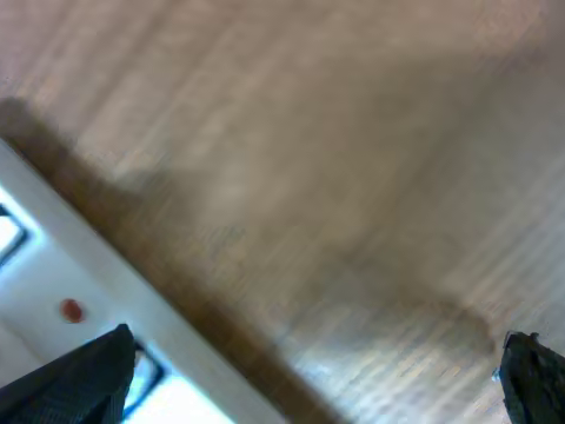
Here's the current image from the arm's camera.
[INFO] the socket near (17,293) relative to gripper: Left 8.2 centimeters, up 0.8 centimeters, forward 1.1 centimeters.
